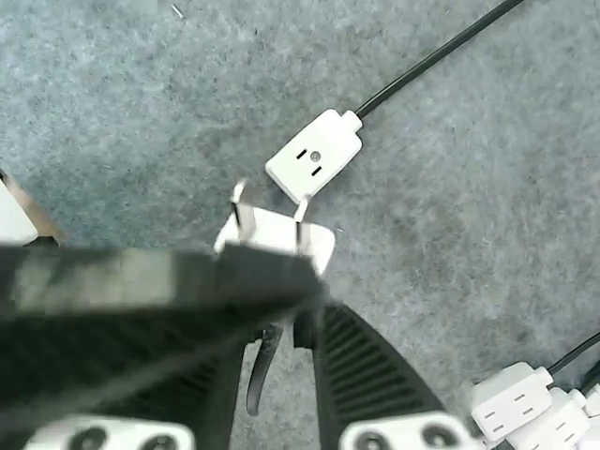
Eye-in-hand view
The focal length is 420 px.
pixel [445, 37] depth (from camera): 236 millimetres
true distance pixel [347, 157] to pixel [506, 112]: 100 millimetres
distance from camera to pixel [326, 157]: 226 millimetres
nearer the camera, pixel [389, 202] or pixel [334, 407]: Pixel [334, 407]
pixel [506, 112] distance to camera: 246 millimetres
pixel [444, 187] z-depth: 252 millimetres
pixel [347, 157] depth estimate: 228 millimetres
pixel [326, 157] to pixel [389, 202] straight line: 51 millimetres
